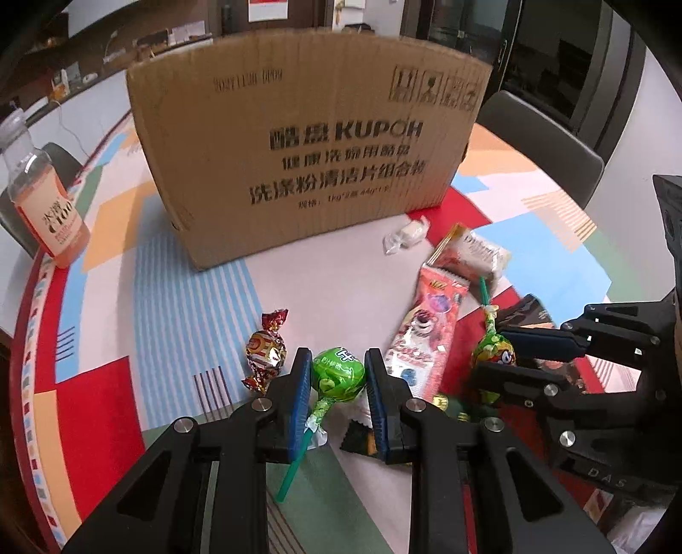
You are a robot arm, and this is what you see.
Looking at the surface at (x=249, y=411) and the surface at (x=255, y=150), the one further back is the surface at (x=255, y=150).
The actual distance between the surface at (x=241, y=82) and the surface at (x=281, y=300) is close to 133 mm.
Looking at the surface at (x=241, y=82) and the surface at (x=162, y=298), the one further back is the surface at (x=162, y=298).
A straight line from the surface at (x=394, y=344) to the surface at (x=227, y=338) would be 102 mm long.
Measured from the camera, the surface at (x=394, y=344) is 142 mm away.
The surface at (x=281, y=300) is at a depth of 171 mm.
